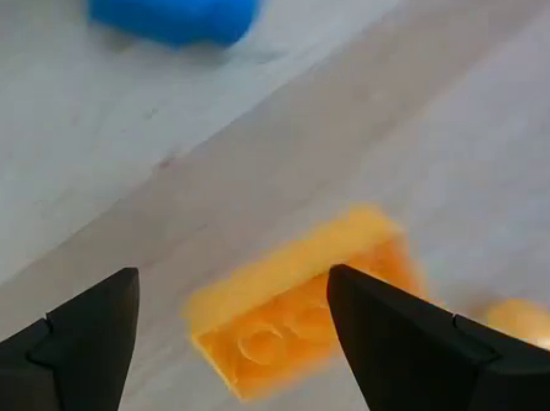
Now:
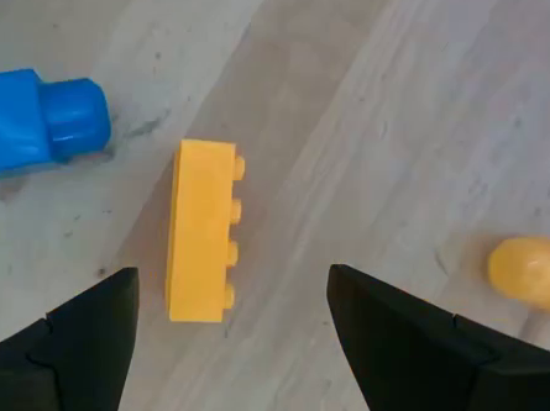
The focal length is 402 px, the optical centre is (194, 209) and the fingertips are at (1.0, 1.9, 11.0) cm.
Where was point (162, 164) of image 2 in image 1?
[267, 90]
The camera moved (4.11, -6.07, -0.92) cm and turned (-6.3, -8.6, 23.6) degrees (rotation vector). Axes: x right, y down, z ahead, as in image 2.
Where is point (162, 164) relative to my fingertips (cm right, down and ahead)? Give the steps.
In image 1: (267, 90)
Lens distortion: small
Without the rotation = (267, 90) rotated by (6.3, 8.6, -23.6) degrees = (266, 3)
Parallax in y = 3 - 164 = -161 px
Pixels from centre = 3 - 209 = -206 px
Depth = (focal length * move down - pixels from centre * move ahead) / parallax = (402 * (-6.07) - (-206) * (-0.92)) / (-161) = (-2440.14 - 189.52) / (-161) = -2629.66 / (-161) = 16.3 cm
Right of the camera = (x - centre x) * depth / focal length = (162 - 194) * 16.3 / 402 = -1.3 cm
Down from the camera = (y - centre y) * depth / focal length = (164 - 209) * 16.3 / 402 = -1.8 cm
Offset = (right, down, depth) - fingertips = (-1.3, -1.8, 16.3) - (1.0, 1.9, 11.0) = (-2.3, -3.7, 5.3) cm
If I closed now, would that point be between the fingertips? no
